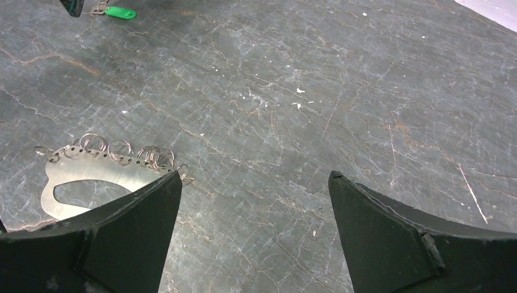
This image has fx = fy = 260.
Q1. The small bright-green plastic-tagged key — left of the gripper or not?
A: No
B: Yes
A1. B

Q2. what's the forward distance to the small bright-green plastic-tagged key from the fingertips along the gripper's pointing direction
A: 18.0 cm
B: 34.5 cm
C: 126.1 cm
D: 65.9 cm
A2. B

